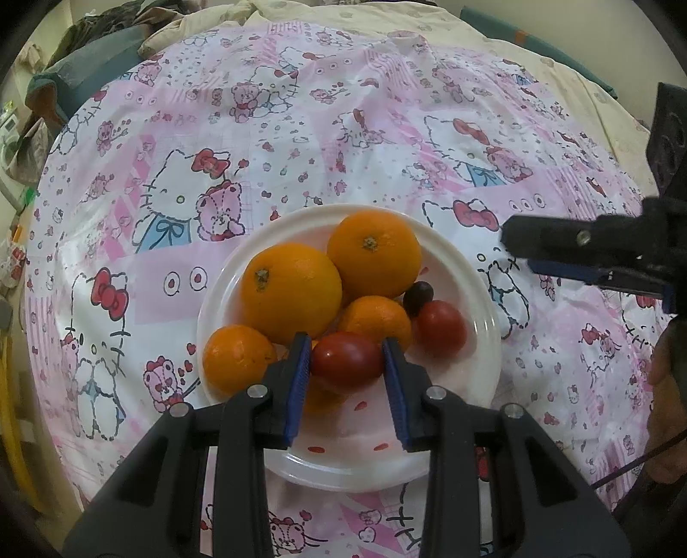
### Checking: how far is the surface at (x=395, y=236) from my camera right now?
About 159 mm

### How much distance separates the camera from the surface at (x=546, y=375)?
About 153 mm

### Tell me if the surface at (x=541, y=285) is farther away than the surface at (x=453, y=371). Answer yes or no.
Yes

### the surface at (x=527, y=314) further from lens than the surface at (x=553, y=154)
Answer yes or no.
No

### Now find how far the surface at (x=546, y=375) is from the surface at (x=453, y=371).
About 87 mm

### I'd like the distance from the camera to the surface at (x=146, y=114).
About 241 mm

